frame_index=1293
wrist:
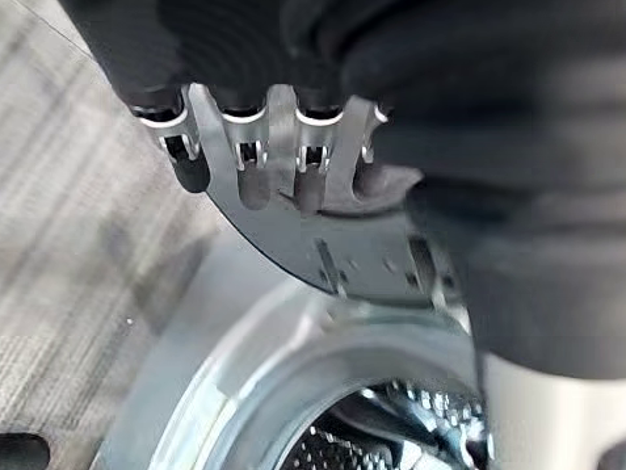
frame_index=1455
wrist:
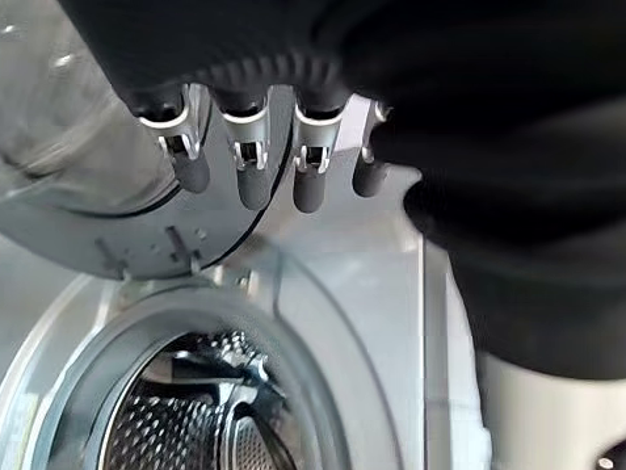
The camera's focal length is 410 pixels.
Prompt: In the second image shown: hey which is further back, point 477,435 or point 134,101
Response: point 477,435

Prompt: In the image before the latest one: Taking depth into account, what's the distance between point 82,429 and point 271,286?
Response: 34.9cm

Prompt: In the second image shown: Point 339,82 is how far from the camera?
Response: 7.5cm

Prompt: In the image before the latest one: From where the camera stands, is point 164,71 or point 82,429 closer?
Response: point 164,71

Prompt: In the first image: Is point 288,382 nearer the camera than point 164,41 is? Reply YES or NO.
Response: NO

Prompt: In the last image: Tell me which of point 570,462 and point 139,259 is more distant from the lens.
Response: point 139,259

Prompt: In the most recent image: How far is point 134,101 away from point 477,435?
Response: 24.4cm

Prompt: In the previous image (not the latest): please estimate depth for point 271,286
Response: 40.1cm

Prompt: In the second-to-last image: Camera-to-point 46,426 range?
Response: 49.2cm

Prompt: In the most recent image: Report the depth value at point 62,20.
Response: 24.8cm

